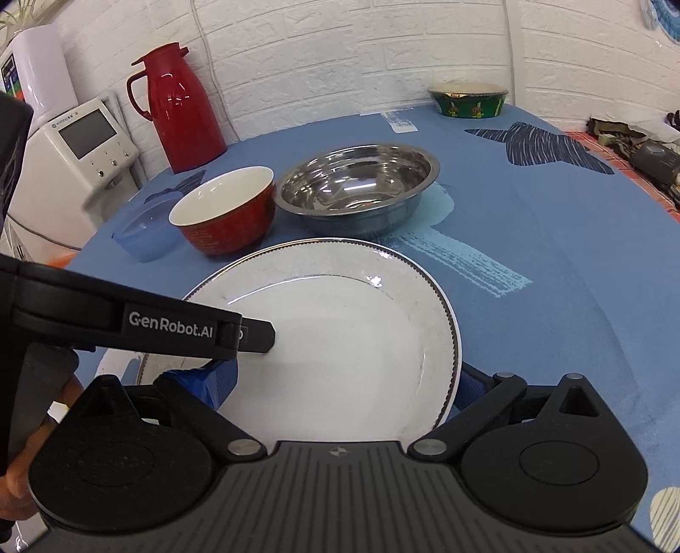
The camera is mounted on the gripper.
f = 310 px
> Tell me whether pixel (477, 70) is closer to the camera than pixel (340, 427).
No
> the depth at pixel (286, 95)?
Roughly 613 millimetres.
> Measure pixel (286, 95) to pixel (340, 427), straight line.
Just about 685 millimetres.
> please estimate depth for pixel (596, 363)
Depth: 131 millimetres.
